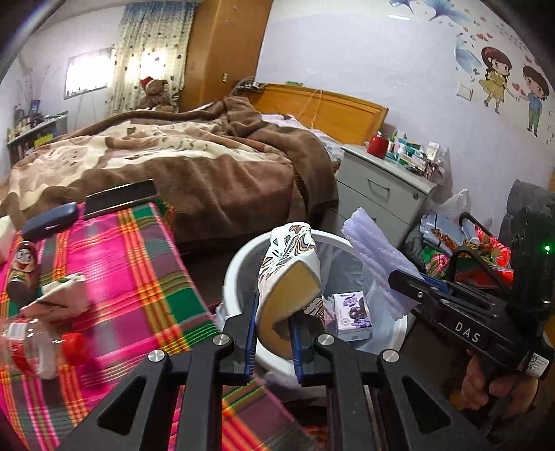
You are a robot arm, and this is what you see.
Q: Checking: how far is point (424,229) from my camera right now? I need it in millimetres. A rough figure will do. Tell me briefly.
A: The depth is 467 millimeters.
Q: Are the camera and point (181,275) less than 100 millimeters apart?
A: No.
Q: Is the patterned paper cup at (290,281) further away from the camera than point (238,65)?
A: No.
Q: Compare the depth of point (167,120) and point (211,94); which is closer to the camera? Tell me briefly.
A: Point (167,120) is nearer the lens.
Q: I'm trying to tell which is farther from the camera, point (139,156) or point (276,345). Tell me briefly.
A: Point (139,156) is more distant.
